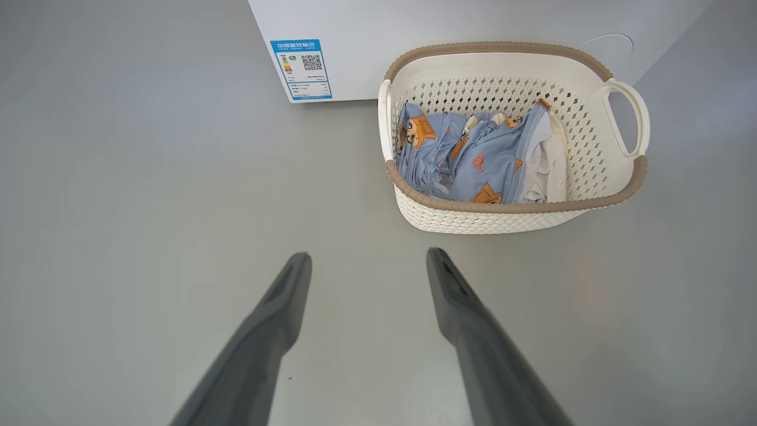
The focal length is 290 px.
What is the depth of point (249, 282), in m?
0.39
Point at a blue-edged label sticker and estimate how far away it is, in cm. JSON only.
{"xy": [298, 52], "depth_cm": 37.5}
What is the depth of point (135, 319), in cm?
37.0
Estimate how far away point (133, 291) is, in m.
0.38
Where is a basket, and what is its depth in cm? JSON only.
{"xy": [463, 77], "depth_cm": 38.5}
